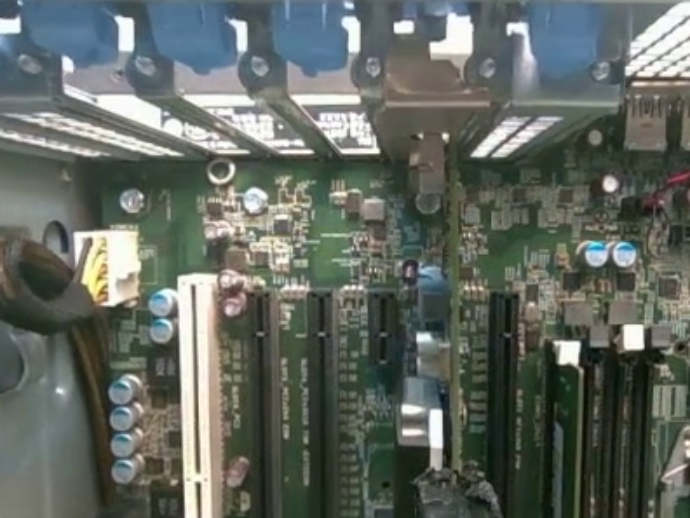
more remote of pixel (534, 114) and pixel (506, 135) ... pixel (506, 135)
front-most of pixel (309, 11), pixel (182, 349) ... pixel (309, 11)
pixel (349, 306)–pixel (534, 114) distance (centimetres) ... 11.8
distance from pixel (53, 272) to pixel (182, 349) (centimetres) ... 4.7
pixel (490, 184) depth (centimetres) ... 23.0
